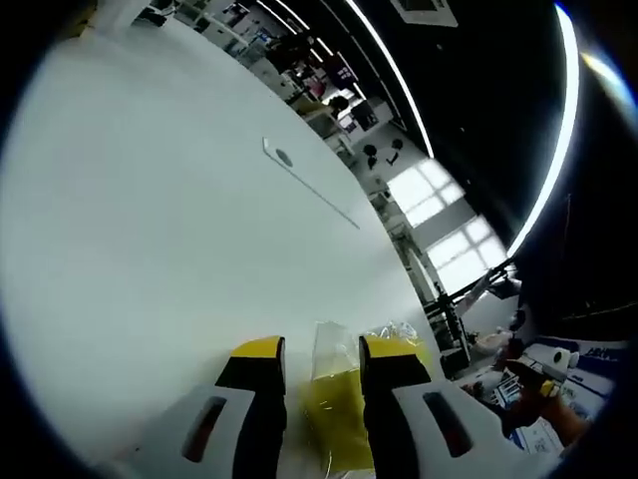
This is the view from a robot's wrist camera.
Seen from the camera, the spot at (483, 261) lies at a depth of 375 centimeters.
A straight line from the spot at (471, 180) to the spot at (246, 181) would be 529 centimeters long.
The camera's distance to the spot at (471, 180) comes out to 391 centimeters.
